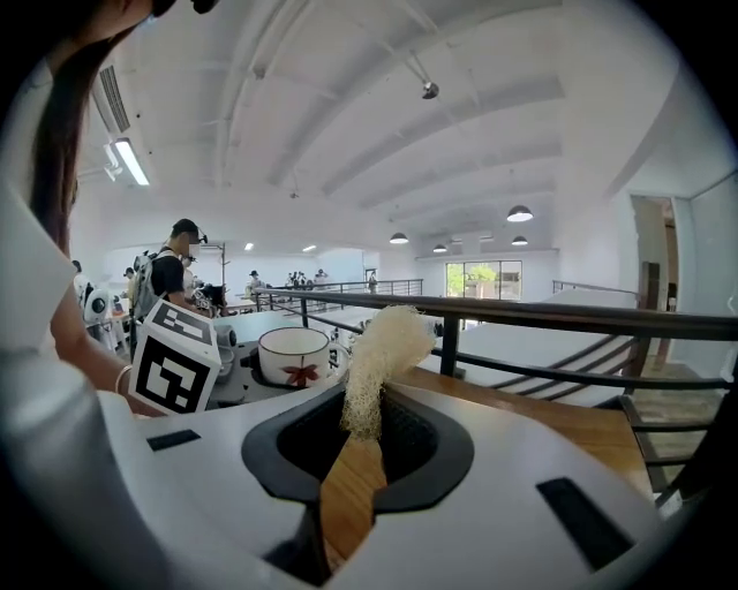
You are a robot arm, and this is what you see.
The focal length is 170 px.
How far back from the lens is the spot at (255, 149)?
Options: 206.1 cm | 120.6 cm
206.1 cm
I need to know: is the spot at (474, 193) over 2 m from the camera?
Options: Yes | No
Yes
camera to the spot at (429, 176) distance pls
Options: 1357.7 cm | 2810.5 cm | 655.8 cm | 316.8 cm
316.8 cm
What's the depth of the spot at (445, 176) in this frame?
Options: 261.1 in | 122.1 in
122.1 in
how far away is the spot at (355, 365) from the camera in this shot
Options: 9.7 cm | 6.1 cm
9.7 cm
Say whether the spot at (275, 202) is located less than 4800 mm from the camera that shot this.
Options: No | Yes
Yes
